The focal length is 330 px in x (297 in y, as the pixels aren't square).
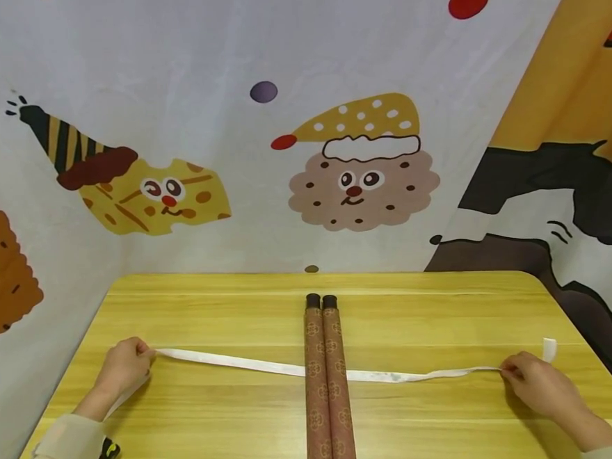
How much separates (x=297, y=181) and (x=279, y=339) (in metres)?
0.35

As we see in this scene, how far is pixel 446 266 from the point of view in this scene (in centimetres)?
79.9

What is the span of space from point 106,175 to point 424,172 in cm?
55.2

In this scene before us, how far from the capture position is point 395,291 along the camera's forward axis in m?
0.76

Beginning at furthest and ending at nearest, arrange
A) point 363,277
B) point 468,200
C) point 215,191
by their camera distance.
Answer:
point 363,277 > point 468,200 > point 215,191

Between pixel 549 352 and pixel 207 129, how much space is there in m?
0.77

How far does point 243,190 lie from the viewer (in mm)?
584

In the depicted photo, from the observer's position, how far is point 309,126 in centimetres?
50.2

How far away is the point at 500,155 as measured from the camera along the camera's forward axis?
574 millimetres

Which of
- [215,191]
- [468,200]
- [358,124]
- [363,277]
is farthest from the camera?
[363,277]

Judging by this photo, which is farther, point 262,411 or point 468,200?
point 468,200

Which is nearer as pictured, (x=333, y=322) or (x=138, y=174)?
(x=138, y=174)

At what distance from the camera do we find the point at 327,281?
77.7 cm

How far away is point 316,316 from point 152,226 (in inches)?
15.39

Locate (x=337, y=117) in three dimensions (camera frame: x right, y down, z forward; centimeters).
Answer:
(4.6, -18.5, 49.6)

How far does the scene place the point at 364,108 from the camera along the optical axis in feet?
1.60

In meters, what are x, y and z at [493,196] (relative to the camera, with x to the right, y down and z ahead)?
(0.353, -0.068, 0.637)

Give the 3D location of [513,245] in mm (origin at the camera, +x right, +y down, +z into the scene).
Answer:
(471, 40, 768)

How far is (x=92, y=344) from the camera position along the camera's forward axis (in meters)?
0.61

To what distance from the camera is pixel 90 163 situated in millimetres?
522

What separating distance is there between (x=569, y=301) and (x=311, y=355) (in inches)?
23.26

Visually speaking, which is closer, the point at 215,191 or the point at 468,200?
the point at 215,191

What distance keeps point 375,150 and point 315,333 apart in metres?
0.39
